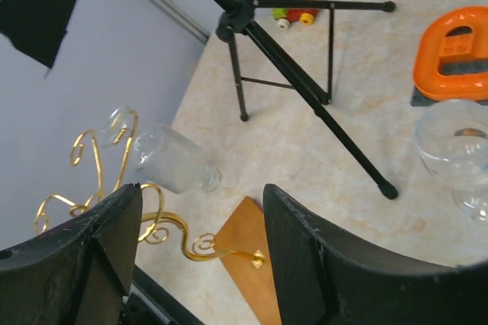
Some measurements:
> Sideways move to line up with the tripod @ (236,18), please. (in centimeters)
Right: 4.0 centimeters
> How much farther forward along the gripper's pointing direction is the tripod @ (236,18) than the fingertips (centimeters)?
About 31.4 centimeters
